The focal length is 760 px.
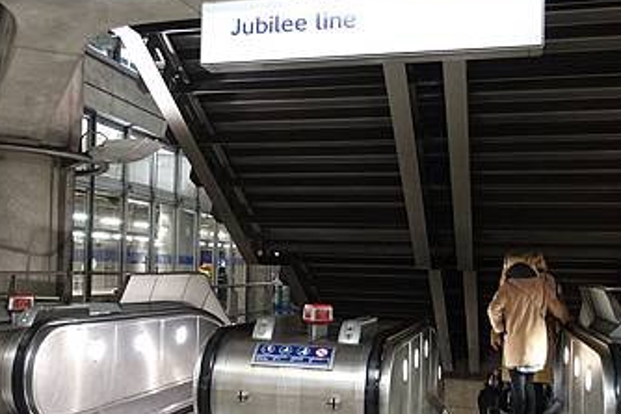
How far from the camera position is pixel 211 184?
9.52 metres

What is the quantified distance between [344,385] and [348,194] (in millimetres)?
4613

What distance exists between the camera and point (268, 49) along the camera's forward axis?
4311 millimetres

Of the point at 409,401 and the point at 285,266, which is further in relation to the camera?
the point at 285,266

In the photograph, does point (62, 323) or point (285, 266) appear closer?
point (62, 323)

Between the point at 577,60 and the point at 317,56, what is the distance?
149 inches

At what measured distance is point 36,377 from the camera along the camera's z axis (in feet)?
19.0

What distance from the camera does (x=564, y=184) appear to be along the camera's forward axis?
8.88m

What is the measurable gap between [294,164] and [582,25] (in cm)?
362

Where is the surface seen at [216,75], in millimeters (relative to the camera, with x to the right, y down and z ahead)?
(-971, -1353, 7932)

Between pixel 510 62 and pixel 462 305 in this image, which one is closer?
pixel 510 62

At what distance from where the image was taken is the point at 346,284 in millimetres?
12347

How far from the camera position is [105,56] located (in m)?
13.0

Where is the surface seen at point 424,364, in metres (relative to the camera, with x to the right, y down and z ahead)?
(1.13, 1.57, 7.58)

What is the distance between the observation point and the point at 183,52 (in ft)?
25.8

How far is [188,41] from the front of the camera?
7753 millimetres

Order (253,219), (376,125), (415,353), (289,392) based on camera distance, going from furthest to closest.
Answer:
(253,219) → (376,125) → (415,353) → (289,392)

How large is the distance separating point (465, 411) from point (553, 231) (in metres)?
5.29

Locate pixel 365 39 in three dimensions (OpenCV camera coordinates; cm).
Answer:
(29, -88, 412)

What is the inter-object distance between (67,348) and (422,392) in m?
3.30

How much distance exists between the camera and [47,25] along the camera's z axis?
22.9 feet

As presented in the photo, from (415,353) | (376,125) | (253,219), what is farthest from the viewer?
(253,219)

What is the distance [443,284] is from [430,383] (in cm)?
346
